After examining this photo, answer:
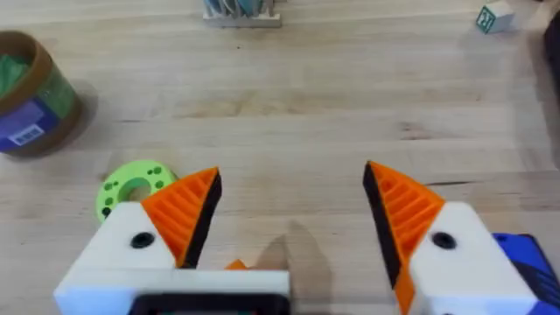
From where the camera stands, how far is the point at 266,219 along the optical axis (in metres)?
0.353

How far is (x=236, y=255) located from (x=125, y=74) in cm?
33.1

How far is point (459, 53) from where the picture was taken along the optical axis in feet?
1.477

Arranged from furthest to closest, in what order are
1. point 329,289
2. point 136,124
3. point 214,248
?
1. point 136,124
2. point 214,248
3. point 329,289

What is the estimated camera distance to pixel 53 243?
0.358 meters

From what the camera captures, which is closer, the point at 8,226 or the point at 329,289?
the point at 329,289

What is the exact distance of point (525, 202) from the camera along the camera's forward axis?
340mm

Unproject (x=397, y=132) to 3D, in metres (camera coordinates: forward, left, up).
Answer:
(0.395, -0.140, 0.025)

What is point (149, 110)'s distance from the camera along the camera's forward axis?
444 millimetres

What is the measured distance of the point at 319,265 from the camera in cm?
32.5

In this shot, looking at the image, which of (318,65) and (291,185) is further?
(318,65)

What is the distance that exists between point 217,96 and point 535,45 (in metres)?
0.451

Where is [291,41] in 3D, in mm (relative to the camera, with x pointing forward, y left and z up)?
(491, -12, 171)

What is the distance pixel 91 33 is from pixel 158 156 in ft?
0.982

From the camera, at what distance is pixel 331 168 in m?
0.377

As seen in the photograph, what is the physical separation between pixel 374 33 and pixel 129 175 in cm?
39.5

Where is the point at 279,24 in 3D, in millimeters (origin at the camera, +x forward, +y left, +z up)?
(506, 7, 202)

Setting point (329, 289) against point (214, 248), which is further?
point (214, 248)

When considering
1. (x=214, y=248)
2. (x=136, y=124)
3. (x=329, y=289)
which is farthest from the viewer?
(x=136, y=124)

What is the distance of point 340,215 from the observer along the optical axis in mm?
348

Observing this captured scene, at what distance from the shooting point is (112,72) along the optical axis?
1.606 ft

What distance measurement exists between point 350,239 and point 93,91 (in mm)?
418

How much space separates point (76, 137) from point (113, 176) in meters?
0.110
